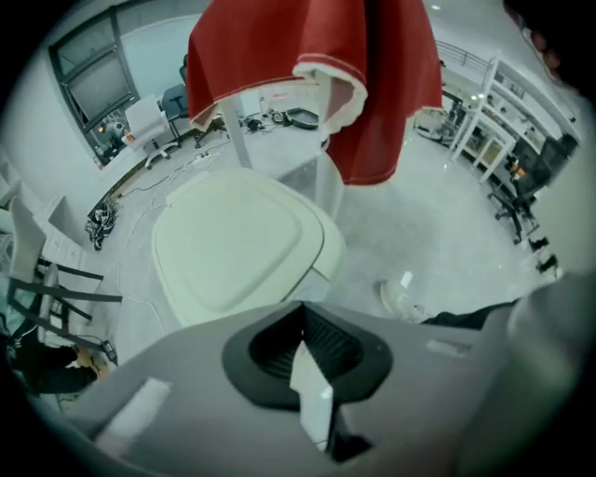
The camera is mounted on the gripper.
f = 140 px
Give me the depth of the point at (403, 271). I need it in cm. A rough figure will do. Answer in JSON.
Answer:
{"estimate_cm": 51}
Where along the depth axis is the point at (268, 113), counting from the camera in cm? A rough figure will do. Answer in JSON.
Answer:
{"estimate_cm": 158}
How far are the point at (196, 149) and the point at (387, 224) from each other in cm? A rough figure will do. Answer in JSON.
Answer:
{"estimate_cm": 191}
